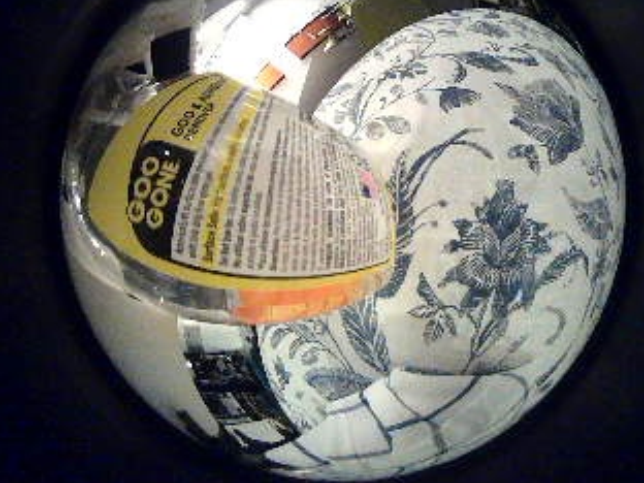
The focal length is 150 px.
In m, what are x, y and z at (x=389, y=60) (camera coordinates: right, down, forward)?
(0.082, -0.230, 0.098)

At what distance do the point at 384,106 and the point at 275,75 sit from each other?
170.43 inches

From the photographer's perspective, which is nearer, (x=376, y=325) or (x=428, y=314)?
(x=428, y=314)

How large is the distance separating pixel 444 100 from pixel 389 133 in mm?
62

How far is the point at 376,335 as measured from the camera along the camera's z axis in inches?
4.23

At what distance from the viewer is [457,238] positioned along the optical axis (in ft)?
0.246

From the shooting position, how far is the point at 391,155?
0.350 ft

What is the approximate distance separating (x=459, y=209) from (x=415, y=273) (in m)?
0.051

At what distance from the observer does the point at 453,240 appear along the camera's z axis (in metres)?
0.077

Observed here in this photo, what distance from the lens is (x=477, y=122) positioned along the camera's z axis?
0.054 metres

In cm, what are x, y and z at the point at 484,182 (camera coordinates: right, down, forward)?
(10.2, -3.0, 6.0)

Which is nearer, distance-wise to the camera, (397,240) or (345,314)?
(397,240)

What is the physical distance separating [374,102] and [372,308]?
201mm

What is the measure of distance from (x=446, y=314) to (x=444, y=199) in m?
0.076

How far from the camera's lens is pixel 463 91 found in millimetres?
53

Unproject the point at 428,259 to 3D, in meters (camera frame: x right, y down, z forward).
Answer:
(0.067, 0.015, 0.088)

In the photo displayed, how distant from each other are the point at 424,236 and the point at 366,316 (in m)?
0.074

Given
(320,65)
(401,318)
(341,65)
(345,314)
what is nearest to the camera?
(401,318)

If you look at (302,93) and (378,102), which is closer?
(378,102)

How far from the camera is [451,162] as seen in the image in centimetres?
7.4

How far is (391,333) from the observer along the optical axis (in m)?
0.100

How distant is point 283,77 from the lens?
230.0 cm

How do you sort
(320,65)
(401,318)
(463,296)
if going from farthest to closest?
(320,65) → (401,318) → (463,296)
